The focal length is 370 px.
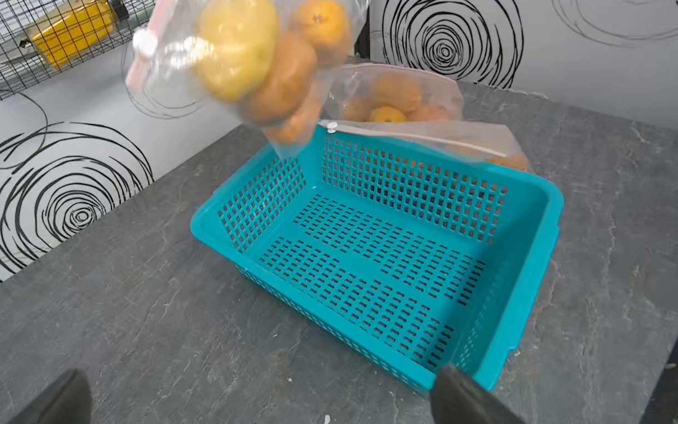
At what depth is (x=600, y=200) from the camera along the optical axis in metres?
0.572

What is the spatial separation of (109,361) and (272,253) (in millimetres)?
250

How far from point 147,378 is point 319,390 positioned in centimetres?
20.6

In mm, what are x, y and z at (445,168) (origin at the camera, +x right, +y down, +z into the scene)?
(124, -52, 492)

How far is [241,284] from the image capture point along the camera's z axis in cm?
50.8

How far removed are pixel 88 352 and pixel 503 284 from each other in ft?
1.638

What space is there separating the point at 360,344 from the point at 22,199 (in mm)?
573

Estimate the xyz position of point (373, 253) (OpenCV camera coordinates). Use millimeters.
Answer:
(40, 51, 528)

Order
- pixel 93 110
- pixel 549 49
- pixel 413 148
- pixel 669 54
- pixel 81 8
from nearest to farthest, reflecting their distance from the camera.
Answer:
pixel 81 8, pixel 413 148, pixel 93 110, pixel 669 54, pixel 549 49

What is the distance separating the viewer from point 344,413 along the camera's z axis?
40.1 cm

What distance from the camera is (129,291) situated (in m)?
0.506

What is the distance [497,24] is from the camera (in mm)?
774

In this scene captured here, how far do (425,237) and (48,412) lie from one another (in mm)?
501

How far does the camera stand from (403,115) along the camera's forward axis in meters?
0.619

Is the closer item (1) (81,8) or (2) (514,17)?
(1) (81,8)

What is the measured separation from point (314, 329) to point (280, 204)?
0.616 feet

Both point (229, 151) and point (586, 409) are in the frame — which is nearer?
point (586, 409)

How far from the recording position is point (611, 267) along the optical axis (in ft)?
1.652

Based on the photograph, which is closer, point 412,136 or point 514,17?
point 412,136

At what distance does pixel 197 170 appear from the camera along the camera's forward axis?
2.236 ft

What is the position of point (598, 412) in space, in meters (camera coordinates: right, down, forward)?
(0.223, 0.165, 0.404)

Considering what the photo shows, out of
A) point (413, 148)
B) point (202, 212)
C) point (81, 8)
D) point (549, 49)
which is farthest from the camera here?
point (549, 49)

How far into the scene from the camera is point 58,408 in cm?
7.4
